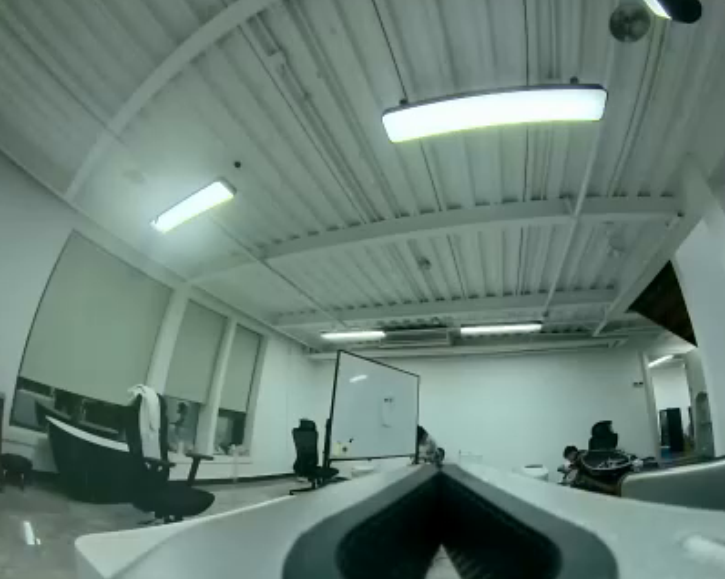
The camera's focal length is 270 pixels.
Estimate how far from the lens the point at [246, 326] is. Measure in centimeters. 452.0 centimeters
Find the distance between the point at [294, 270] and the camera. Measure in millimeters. 3460 millimeters
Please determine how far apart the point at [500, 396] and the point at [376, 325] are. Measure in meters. 2.395 meters
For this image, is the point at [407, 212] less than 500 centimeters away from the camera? yes
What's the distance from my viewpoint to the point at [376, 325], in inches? 180.7 inches
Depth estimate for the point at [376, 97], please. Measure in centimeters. 151.2 centimeters
